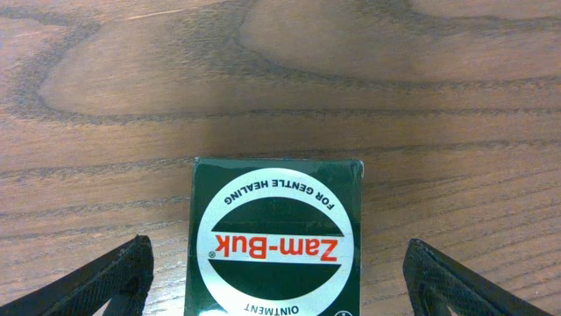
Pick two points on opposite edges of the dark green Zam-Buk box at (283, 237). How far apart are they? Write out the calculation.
True size ≈ 5.9 cm
Endpoints: (190, 236), (359, 238)
Size in pixels = sqrt((359 - 190)^2 + (238 - 236)^2) = 169 px
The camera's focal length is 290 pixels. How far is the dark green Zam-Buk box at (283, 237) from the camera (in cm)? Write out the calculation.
Distance from the camera = focal length * true size / size in pixels = 290 * 5.9 / 169 = 10.1 cm
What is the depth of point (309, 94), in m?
0.128
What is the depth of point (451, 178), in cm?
12.6
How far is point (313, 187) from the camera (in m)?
0.099
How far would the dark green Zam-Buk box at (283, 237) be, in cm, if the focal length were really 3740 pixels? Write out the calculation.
Distance from the camera = focal length * true size / size in pixels = 3740 * 5.9 / 169 = 130.6 cm
